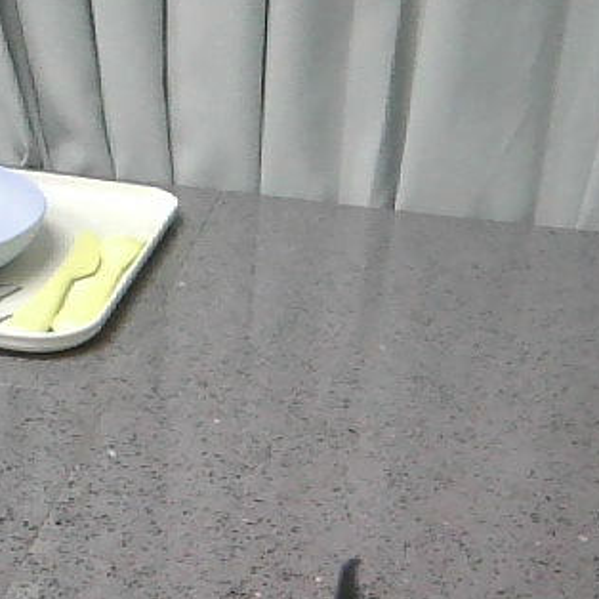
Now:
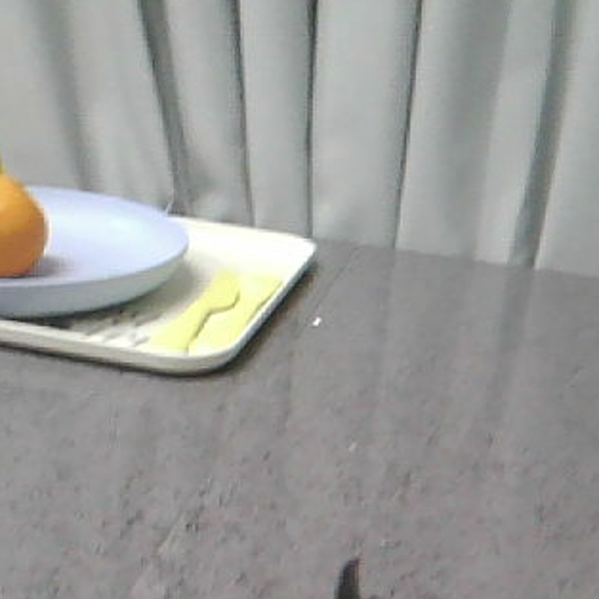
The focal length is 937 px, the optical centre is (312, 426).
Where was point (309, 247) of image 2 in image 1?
[172, 200]
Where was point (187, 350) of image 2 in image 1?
[51, 327]
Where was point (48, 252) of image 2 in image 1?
out of view
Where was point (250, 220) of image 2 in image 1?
[111, 169]
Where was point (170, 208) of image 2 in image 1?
[27, 160]
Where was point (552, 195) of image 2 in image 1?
[408, 135]
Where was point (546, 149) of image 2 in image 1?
[400, 89]
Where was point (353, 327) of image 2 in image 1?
[218, 287]
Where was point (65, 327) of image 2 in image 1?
out of view
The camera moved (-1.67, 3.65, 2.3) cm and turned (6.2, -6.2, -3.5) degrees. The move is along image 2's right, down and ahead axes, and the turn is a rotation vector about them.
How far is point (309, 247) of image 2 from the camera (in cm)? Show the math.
In image 1: (172, 200)
Lens distortion: small
With the camera's turn undone = (172, 200) rotated by (-6.2, 6.2, 3.5) degrees = (287, 302)
Parallax in y = 302 - 247 = 55 px
Pixels from centre = 302 - 426 = -124 px
Depth = (focal length * move down - pixels from centre * move ahead) / parallax = (937 * 3.65 - (-124) * 2.3) / 55 = (3420.05 - (-285.2)) / 55 = 3705.25 / 55 = 67.4 cm
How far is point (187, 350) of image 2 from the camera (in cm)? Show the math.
In image 1: (51, 327)
Lens distortion: small
With the camera's turn undone = (51, 327) rotated by (-6.2, 6.2, 3.5) degrees = (162, 418)
Parallax in y = 418 - 350 = 68 px
Pixels from centre = 418 - 426 = -8 px
Depth = (focal length * move down - pixels from centre * move ahead) / parallax = (937 * 3.65 - (-8) * 2.3) / 68 = (3420.05 - (-18.4)) / 68 = 3438.45 / 68 = 50.6 cm
